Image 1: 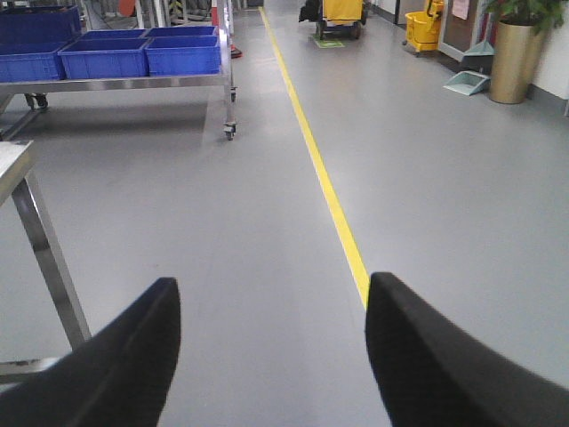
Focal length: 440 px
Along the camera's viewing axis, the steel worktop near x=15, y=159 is 83 centimeters out.
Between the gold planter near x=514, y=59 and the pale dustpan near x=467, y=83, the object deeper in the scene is the pale dustpan.
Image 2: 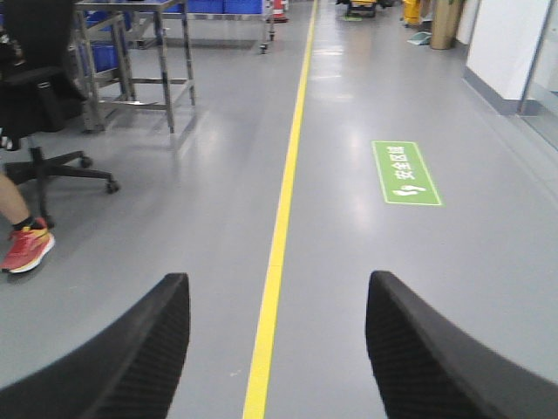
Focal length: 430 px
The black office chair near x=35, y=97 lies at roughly 176 centimeters from the camera.
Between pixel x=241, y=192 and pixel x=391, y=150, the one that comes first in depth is pixel x=241, y=192.
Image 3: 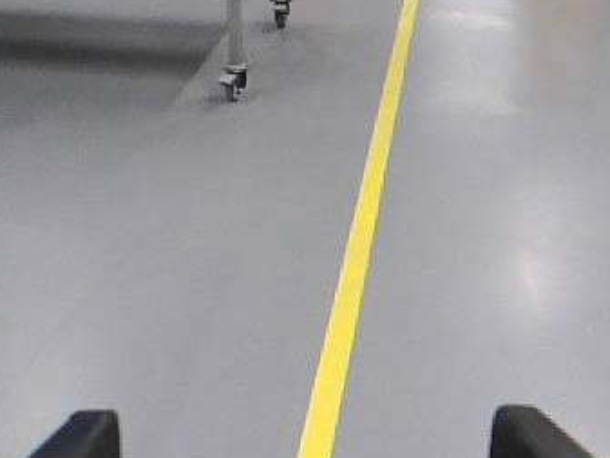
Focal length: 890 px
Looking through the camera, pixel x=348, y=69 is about 308 centimeters away.
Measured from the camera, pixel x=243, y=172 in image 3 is 242 centimeters away.
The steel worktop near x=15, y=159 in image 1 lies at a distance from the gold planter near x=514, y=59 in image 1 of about 324 centimeters.
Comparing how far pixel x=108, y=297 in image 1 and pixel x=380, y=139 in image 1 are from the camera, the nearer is pixel x=108, y=297 in image 1.
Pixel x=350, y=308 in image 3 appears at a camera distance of 188 centimeters.
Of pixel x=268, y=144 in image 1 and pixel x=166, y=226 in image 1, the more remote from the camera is pixel x=268, y=144 in image 1.
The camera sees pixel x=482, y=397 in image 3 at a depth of 165 centimeters.
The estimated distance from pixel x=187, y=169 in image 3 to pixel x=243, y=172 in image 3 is 16 centimeters.
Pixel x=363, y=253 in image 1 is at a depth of 167 centimeters.
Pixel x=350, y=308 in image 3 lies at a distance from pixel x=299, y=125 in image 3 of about 94 centimeters.
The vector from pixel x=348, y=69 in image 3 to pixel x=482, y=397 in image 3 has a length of 169 centimeters.
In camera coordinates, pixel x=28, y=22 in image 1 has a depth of 278 centimeters.
